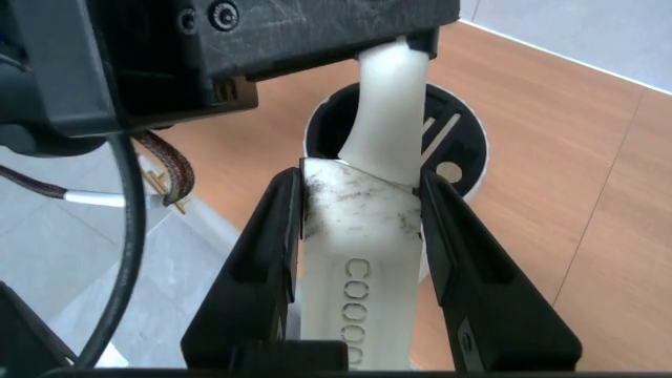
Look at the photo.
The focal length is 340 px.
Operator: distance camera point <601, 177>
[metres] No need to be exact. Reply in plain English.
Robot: Point <601, 177> appears at a camera distance of 0.49 metres.
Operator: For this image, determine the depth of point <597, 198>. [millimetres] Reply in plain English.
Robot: The range from the camera to point <597, 198> is 475 millimetres.
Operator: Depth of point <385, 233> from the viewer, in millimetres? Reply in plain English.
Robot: Looking through the camera, point <385, 233> is about 124 millimetres away.
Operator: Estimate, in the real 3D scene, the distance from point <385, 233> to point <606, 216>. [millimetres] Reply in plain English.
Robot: The Euclidean distance from point <385, 233> to point <606, 216> measures 484 millimetres.
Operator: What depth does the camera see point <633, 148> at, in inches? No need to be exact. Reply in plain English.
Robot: Along the camera's viewing axis, point <633, 148> is 20 inches out.
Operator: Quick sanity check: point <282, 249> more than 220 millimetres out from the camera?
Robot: no
